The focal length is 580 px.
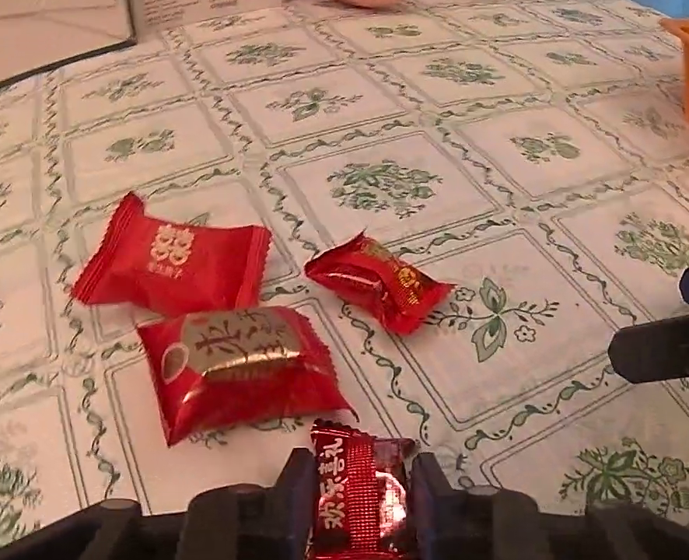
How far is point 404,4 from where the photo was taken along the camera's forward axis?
0.472 m

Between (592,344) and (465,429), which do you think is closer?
(465,429)

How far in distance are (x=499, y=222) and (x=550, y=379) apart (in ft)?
0.288

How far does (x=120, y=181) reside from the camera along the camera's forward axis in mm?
279

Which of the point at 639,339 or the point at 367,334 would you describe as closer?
the point at 639,339

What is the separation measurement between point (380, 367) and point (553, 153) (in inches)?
6.93

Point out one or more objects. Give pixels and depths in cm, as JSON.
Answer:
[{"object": "small red candy", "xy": [378, 284], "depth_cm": 20.9}, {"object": "plain red packet", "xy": [172, 257], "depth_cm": 20.5}, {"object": "dark red candy", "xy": [356, 498], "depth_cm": 13.6}]

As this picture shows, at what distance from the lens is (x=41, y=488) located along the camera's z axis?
165mm

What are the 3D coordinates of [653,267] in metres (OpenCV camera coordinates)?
(0.141, -0.008, 0.241)

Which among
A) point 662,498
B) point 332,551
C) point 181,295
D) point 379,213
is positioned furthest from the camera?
point 379,213

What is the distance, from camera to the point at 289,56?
1.261 ft

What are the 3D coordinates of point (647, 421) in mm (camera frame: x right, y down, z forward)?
(109, 49, 184)

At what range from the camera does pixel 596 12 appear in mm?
499

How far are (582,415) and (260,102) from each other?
0.250 metres

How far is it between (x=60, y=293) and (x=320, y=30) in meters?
0.295

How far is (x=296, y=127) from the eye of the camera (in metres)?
0.311

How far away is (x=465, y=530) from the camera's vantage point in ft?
0.308

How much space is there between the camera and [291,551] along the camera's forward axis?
89 mm
